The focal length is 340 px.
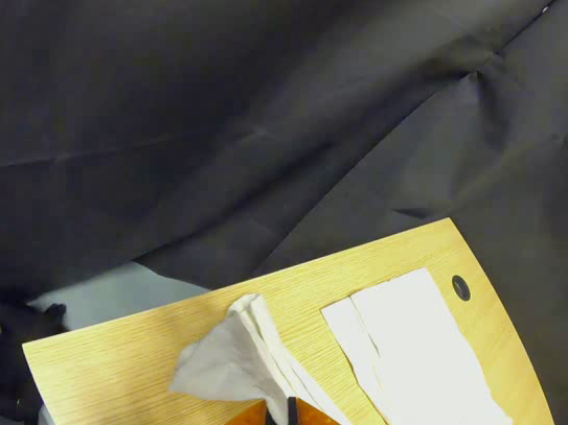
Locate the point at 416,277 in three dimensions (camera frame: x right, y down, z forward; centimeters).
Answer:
(20.8, 10.9, 48.3)

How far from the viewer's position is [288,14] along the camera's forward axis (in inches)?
14.54

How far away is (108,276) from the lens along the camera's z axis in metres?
0.927

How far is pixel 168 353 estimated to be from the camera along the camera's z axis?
24.6 cm

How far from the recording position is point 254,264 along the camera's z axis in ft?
2.952

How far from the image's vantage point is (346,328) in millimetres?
354

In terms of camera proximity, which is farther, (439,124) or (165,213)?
(165,213)

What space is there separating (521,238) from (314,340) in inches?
20.01

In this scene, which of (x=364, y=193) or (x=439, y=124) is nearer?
(x=439, y=124)

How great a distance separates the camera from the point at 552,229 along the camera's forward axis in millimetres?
486

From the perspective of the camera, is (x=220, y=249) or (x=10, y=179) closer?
(x=10, y=179)

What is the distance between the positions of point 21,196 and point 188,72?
34.3 cm

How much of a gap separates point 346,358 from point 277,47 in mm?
463

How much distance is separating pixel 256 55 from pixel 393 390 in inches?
20.50

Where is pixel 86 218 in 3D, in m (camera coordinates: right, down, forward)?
(-0.383, 0.000, 0.572)

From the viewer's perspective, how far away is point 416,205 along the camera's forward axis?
623mm

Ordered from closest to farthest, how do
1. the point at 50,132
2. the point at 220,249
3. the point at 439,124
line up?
1. the point at 50,132
2. the point at 439,124
3. the point at 220,249

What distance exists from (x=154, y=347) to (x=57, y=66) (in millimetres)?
375

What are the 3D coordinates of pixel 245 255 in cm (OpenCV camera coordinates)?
(-10.7, 13.2, 90.6)

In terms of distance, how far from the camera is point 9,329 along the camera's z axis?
48.9cm

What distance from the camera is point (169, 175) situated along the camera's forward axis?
1.954 ft

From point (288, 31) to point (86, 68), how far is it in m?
0.262

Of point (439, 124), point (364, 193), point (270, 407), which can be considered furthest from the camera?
point (364, 193)
